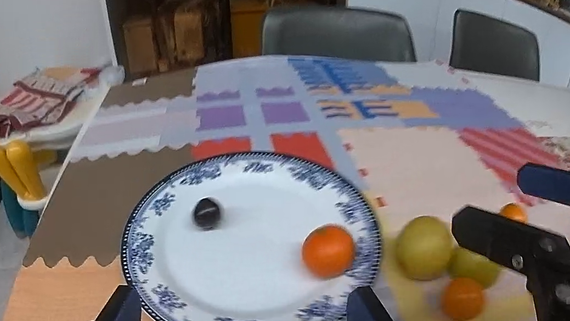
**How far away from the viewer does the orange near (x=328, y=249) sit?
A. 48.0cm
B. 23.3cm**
B.

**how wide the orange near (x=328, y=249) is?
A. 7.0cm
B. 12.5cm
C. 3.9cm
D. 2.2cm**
C.

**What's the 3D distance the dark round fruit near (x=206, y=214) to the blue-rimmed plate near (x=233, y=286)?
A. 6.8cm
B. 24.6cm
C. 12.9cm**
A.

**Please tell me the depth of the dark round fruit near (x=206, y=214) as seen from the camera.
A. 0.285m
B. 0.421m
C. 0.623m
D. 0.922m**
A.

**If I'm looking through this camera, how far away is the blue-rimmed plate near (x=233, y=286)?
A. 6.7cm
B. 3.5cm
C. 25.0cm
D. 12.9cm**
C.

